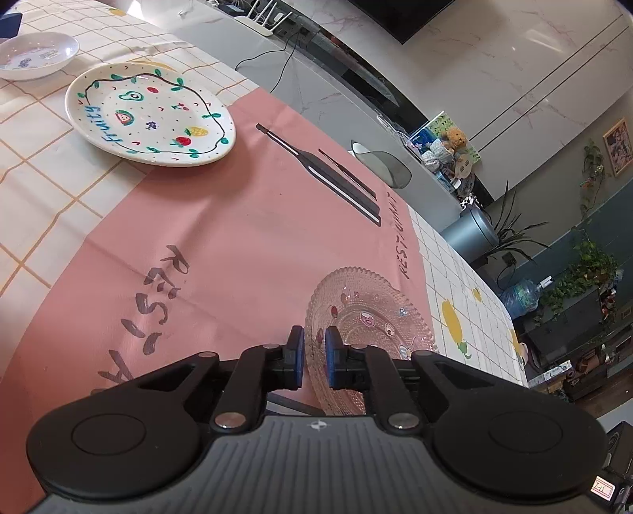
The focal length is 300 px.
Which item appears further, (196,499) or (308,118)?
(308,118)

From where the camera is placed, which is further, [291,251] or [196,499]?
[291,251]

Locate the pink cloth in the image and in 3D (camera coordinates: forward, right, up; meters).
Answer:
(222, 245), at (0.166, -0.056, 0.011)

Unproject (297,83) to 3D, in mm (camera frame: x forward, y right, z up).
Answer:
(1141, -89, 808)

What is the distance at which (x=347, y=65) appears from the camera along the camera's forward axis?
50.40 inches

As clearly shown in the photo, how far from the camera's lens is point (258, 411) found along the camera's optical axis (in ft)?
0.21

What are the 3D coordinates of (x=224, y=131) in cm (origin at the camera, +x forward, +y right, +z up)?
(21.1, -7.5, 10.6)

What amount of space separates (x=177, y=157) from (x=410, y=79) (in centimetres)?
153.4

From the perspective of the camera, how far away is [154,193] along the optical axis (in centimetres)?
15.1

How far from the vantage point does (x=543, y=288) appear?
6.511ft

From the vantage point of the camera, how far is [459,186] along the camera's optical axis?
1.55 metres

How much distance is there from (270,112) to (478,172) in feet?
5.54

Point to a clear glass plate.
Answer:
(368, 316)

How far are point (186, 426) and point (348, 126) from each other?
1402 millimetres

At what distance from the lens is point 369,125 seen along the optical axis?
49.52 inches

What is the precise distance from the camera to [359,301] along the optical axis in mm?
206

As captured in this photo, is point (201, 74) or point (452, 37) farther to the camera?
point (452, 37)

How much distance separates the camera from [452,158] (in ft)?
4.60

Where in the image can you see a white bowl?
(35, 54)

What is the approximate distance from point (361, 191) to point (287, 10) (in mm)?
1375
